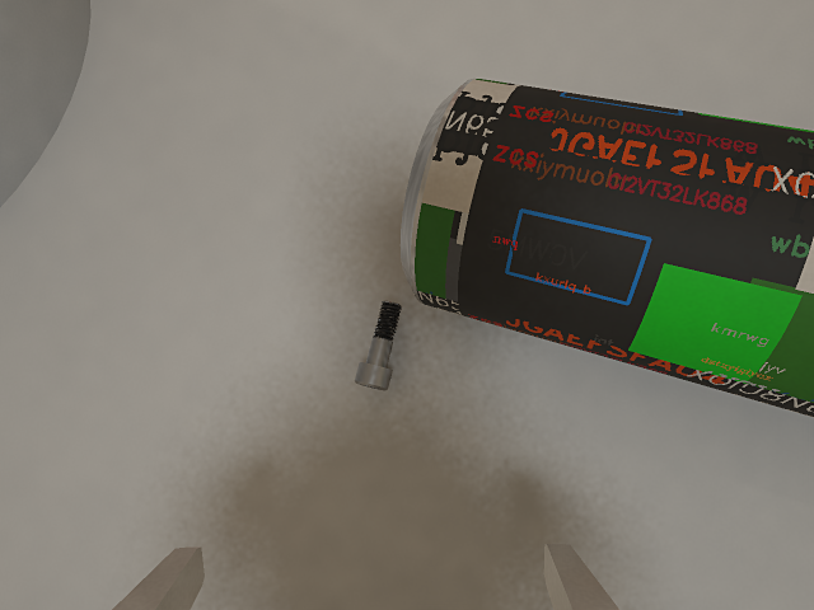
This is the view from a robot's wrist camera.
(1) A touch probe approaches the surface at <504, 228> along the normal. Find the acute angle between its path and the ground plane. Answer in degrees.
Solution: 59
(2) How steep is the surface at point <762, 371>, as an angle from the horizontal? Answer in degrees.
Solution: 64
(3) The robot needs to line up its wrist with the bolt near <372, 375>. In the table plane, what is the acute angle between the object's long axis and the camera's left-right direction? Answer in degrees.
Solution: 76
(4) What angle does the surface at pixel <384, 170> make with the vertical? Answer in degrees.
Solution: 90
